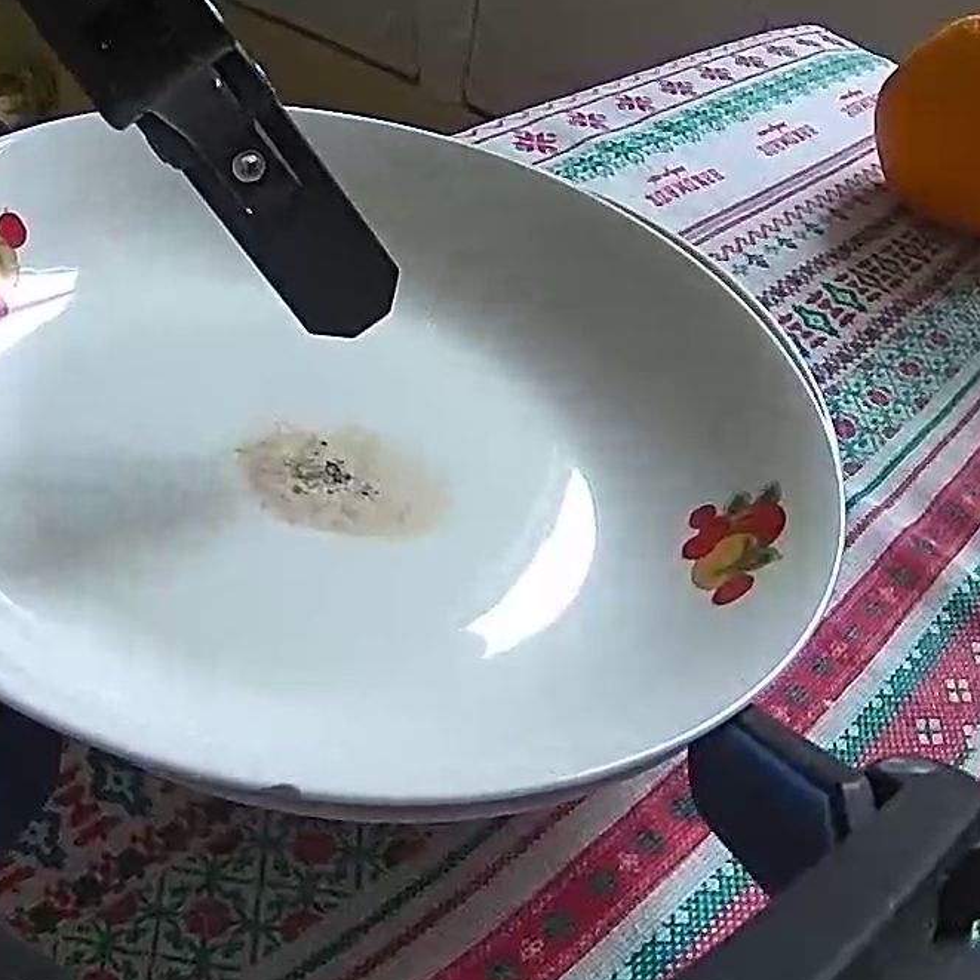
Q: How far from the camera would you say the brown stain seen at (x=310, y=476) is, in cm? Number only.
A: 18.6
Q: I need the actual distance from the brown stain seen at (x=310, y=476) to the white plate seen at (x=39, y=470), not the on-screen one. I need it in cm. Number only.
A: 4.5
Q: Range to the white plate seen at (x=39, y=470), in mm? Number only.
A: 177
